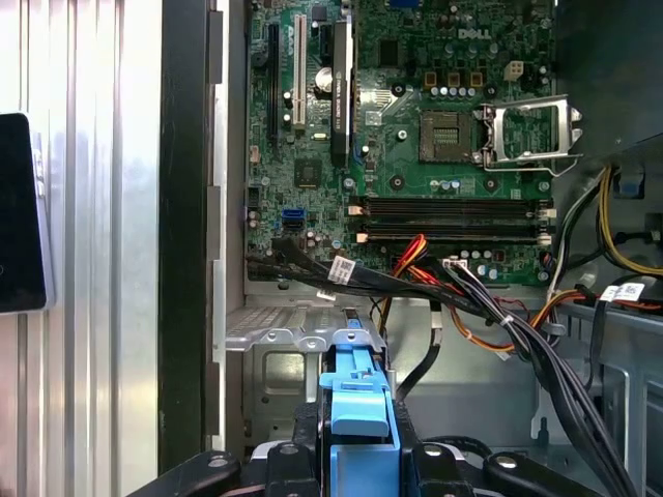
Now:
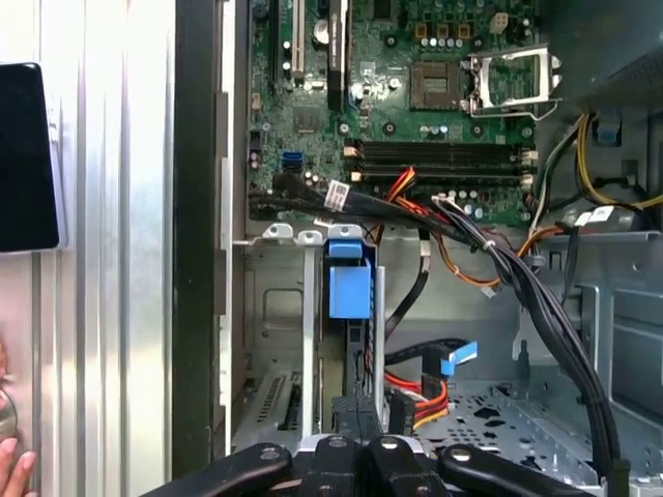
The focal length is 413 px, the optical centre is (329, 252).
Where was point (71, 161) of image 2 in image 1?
[60, 214]
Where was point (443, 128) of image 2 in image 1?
[455, 183]
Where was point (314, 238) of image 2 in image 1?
[317, 344]
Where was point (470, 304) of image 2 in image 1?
[484, 366]
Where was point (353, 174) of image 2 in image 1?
[359, 235]
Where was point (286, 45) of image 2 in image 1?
[286, 95]
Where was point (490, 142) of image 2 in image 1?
[504, 197]
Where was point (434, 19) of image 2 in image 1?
[444, 65]
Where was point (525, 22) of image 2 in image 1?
[542, 69]
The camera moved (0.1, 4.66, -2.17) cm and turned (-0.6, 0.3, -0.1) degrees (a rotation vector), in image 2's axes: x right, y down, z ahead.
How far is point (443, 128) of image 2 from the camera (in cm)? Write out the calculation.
In image 1: (455, 183)
Lens distortion: small
With the camera's turn undone = (455, 183) rotated by (0.6, -0.3, 0.1) degrees = (453, 179)
Parallax in y = 179 - 128 = 51 px
Pixels from centre = 179 - 252 = -73 px
Depth = (focal length × move down - pixels from centre × move ahead) / parallax = (413 × 4.66 - (-73) × (-2.17)) / 51 = (1924.58 - 158.41) / 51 = 1766.17 / 51 = 34.6 cm
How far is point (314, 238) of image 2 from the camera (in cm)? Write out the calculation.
In image 1: (317, 344)
Lens distortion: small
With the camera's turn undone = (317, 344) rotated by (0.6, -0.3, 0.1) degrees = (315, 339)
Parallax in y = 339 - 238 = 101 px
Pixels from centre = 339 - 252 = 87 px
Depth = (focal length × move down - pixels from centre × move ahead) / parallax = (413 × 4.66 - 87 × (-2.17)) / 101 = (1924.58 - (-188.79)) / 101 = 2113.37 / 101 = 20.9 cm
